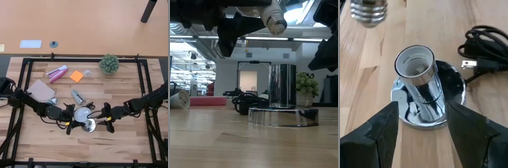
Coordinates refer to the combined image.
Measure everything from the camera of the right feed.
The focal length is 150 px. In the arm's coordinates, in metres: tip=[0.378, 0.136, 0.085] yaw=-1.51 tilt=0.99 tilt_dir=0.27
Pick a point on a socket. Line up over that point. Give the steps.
Socket: at (416, 65)
Spot straight below the gripper: (440, 138)
Gap right in the picture ~ -0.004 m
Gap up in the picture ~ 0.043 m
Picture right, in the arm's axes = (cos(yaw), sin(yaw)) = (cos(-1.51), sin(-1.51)) = (0.061, -0.998)
Picture up, in the arm's axes = (-sin(yaw), cos(yaw)) = (0.998, 0.061)
Move = gap right * picture right + gap up * picture up = -0.004 * (0.061, -0.998) + 0.043 * (0.998, 0.061) = (0.043, 0.007) m
New position = tip + move = (0.378, 0.136) + (0.043, 0.007) = (0.421, 0.143) m
Distance to move = sqrt(0.043**2 + 0.007**2) = 0.044 m
Lined up before moving (within 0.02 m)? 0.044 >= 0.02, so no
